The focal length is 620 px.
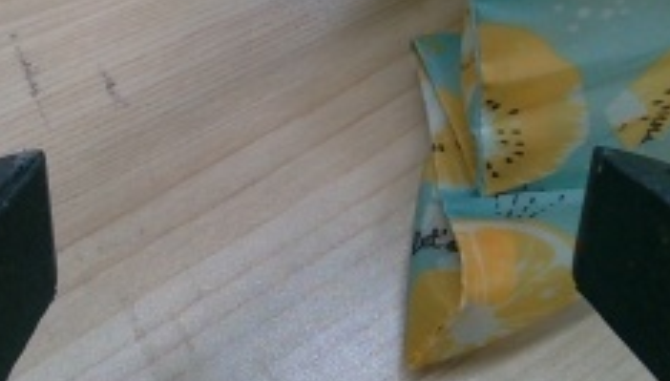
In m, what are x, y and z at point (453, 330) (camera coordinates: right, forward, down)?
(0.023, 0.131, 0.028)

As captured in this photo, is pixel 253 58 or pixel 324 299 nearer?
pixel 324 299

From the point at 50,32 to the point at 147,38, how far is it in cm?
3.3

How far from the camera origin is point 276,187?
0.162m

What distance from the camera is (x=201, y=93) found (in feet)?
0.580

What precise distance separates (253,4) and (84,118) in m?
0.064

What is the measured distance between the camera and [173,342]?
0.143 metres

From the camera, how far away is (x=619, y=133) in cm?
15.7

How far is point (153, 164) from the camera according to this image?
6.50 inches

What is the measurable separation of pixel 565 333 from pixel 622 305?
0.059 m

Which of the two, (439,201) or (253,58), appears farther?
(253,58)

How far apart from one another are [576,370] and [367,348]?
44 millimetres

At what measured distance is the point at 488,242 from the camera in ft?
0.434

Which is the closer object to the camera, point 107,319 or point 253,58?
point 107,319

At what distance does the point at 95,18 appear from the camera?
0.191m

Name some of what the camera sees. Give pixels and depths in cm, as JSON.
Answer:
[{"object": "cloth", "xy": [482, 273], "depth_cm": 12.9}]

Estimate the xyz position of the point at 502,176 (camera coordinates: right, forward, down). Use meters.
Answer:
(0.038, 0.153, -0.004)

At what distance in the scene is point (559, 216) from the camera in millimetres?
142
